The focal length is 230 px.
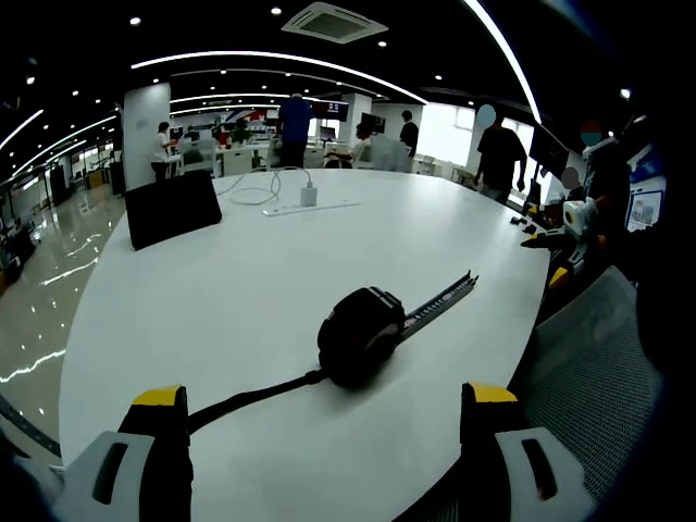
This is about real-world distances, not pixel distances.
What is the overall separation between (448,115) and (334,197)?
597.9cm

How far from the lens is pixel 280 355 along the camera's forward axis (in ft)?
0.77

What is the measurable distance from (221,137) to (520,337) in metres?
4.01

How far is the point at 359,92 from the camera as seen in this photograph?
493.0cm

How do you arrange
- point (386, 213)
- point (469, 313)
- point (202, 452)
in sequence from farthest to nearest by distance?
point (386, 213), point (469, 313), point (202, 452)

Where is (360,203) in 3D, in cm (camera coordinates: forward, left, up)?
(69.5, -7.6, 22.3)

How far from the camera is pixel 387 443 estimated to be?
16.4 cm

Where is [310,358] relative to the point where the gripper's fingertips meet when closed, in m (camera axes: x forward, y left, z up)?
(0.121, 0.031, -0.031)

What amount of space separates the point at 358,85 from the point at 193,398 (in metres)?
6.48

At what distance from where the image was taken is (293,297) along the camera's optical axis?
313mm

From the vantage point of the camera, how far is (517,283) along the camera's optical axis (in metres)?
0.42

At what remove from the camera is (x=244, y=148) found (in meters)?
2.68

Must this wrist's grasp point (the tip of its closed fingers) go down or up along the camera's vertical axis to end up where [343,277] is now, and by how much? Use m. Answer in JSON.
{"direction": "up", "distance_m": 0.054}

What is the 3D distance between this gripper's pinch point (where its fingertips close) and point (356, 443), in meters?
0.10

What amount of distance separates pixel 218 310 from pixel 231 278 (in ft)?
0.22

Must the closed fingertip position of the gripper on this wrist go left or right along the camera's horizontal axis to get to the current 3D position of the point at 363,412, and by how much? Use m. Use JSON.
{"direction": "right", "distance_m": 0.023}

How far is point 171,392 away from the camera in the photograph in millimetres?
77

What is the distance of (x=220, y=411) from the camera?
16.7 cm

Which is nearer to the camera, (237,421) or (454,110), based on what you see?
(237,421)

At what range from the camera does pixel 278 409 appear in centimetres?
18.3

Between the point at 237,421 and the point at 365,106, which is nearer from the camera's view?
the point at 237,421

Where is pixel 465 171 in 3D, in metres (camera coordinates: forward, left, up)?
(4.512, -3.124, 2.501)

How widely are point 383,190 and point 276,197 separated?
46.2 centimetres

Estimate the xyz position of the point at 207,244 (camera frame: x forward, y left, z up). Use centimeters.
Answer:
(40.6, 25.5, 6.2)

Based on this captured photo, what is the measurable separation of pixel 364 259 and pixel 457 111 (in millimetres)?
6248

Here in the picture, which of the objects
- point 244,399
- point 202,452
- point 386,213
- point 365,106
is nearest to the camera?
point 202,452

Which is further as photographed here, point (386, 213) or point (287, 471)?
point (386, 213)
